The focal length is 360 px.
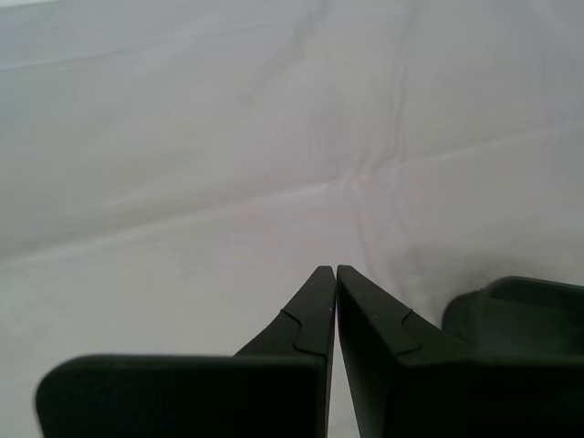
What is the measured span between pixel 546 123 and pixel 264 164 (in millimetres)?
250

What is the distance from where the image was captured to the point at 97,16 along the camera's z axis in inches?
12.76

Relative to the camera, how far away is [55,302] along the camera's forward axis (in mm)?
256

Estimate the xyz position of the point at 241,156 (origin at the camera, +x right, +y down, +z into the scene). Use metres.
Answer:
(-0.047, -0.053, 0.291)

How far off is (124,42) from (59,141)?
10.7 centimetres

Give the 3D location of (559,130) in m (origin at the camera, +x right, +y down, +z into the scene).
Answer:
(0.228, -0.080, 0.310)

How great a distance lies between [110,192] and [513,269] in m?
0.320

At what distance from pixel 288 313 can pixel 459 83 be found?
0.320 m

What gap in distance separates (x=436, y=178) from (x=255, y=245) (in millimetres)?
157

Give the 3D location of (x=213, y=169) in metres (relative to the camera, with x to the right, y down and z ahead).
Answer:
(-0.069, -0.042, 0.287)

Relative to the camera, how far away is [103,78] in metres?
0.307

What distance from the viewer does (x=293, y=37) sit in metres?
0.325

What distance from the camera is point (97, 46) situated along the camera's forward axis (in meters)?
0.315

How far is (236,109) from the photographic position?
0.303 metres

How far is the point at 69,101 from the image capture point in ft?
0.982

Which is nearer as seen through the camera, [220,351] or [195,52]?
[220,351]

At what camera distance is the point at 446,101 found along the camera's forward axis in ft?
1.027

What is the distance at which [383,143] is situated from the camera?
0.299 meters

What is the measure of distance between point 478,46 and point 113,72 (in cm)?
33.2

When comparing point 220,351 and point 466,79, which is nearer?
point 220,351
